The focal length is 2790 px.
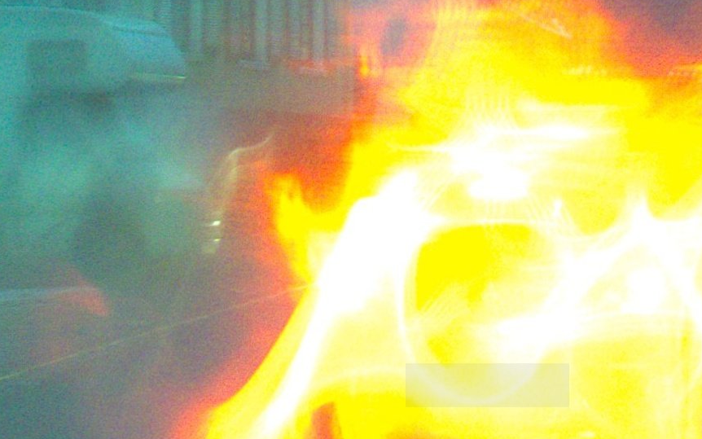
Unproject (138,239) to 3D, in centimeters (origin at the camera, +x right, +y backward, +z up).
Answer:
(-223, -2939, -21)

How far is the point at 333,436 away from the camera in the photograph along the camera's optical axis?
11874 millimetres

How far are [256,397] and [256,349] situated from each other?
205 millimetres

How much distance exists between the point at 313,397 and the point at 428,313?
606 mm

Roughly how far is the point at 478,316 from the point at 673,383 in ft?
2.85

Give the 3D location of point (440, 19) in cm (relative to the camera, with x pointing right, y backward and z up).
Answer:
(224, -6908, 491)

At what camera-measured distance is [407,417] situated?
38.8 feet

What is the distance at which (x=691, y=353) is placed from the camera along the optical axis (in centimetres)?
1173

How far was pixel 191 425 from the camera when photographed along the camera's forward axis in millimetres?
11745

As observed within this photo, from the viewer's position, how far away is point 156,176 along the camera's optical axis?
96.0 feet

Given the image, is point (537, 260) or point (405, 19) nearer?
point (537, 260)

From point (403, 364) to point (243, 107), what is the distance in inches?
1341

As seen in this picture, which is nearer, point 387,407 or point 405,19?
point 387,407

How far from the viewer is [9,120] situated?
1160 inches

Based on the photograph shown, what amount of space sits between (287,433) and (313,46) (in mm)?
37469

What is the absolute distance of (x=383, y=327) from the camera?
11.9 metres

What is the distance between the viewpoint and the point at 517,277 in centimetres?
1180

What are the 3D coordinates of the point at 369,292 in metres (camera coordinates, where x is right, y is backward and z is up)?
(0.08, -11.95, -0.31)

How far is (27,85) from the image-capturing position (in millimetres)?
29350

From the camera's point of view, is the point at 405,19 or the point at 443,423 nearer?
the point at 443,423

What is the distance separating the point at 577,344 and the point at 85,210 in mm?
17953
